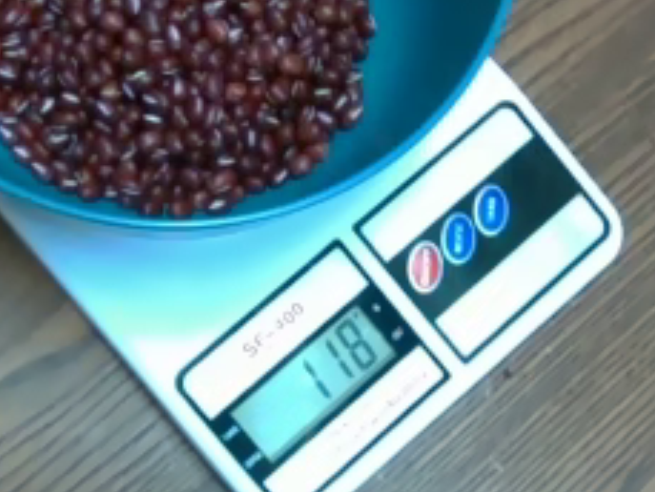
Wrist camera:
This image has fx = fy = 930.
- depth of the surface at (381, 416) (centimetres): 28.6
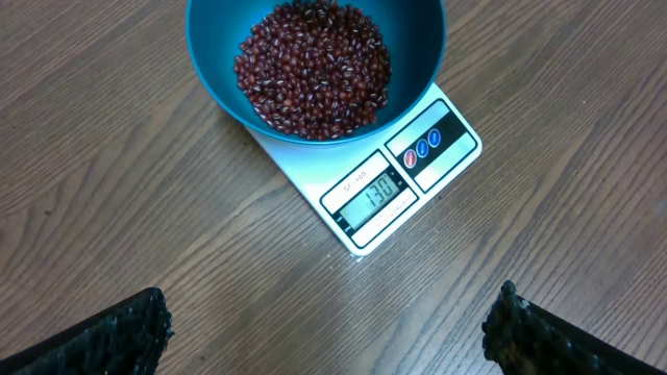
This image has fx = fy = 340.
- depth of the surface at (634, 241) (centimetres): 30.8
